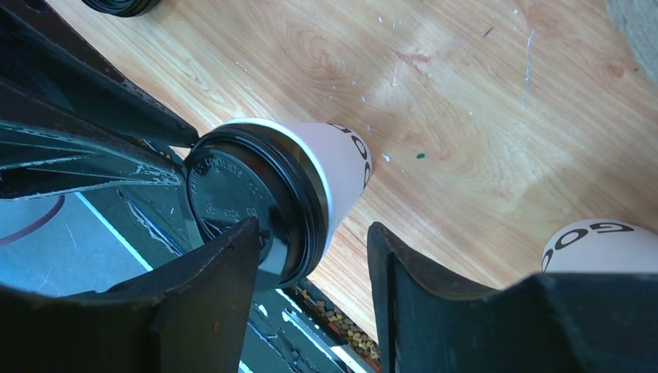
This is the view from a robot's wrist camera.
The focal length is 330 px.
Prompt: Which direction, left or right, aligns the end effector with the cup at 282,172?
Response: Left, no doubt.

Prompt: From the wrist camera view, how far is the black lid at 247,180 from the fingertips (cm)?
Response: The black lid at 247,180 is 3.5cm away.

Prompt: From the tips of the fingers, how far forward along the approach axis is the cup at 282,172 (cm)?
Response: 1.9cm or so.

